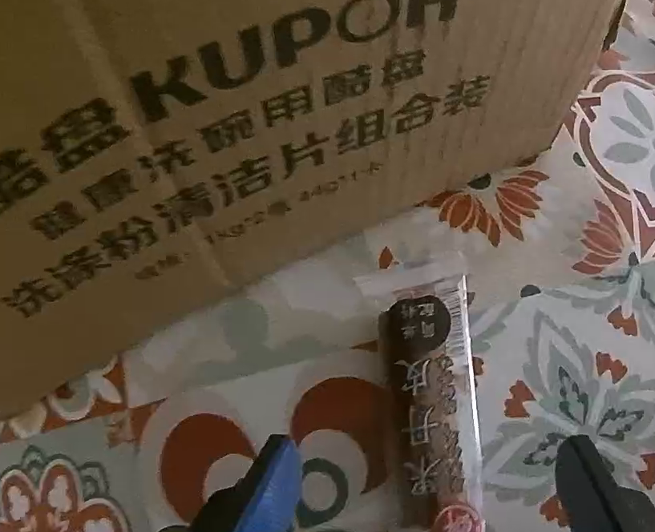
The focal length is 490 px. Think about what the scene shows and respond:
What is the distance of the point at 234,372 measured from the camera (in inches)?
5.82

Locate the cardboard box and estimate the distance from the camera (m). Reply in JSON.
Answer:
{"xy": [179, 38], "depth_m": 0.072}

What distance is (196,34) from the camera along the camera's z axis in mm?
73

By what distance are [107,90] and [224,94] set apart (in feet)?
0.07

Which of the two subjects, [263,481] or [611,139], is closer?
[263,481]

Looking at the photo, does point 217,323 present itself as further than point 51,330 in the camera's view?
Yes

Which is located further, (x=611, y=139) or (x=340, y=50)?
(x=611, y=139)

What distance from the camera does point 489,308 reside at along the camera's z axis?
14.8 cm

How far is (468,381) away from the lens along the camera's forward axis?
124 millimetres

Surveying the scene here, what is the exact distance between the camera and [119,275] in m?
0.12

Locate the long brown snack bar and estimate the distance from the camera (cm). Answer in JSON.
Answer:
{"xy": [436, 437], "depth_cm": 11.8}

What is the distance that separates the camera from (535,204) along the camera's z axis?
0.538ft

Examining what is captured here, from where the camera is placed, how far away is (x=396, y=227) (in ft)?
0.54

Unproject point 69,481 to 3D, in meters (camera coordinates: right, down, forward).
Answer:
(-0.090, 0.067, 0.137)

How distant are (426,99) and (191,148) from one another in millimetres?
57

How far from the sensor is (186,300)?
0.473 feet

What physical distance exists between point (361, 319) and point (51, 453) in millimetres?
117

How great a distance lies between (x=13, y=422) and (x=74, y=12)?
0.15 meters

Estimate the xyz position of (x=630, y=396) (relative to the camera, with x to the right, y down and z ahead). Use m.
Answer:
(0.094, 0.040, 0.129)
